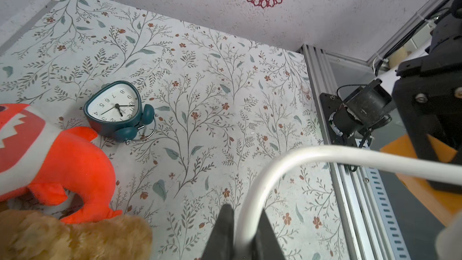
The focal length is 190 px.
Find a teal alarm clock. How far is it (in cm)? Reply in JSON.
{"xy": [116, 115], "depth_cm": 31.7}
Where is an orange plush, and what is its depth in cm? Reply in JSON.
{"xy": [41, 159], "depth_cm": 23.3}
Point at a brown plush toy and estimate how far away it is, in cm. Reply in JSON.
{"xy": [34, 246], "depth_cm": 17.6}
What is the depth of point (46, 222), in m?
0.20
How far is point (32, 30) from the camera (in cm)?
41.3
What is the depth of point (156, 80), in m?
0.43
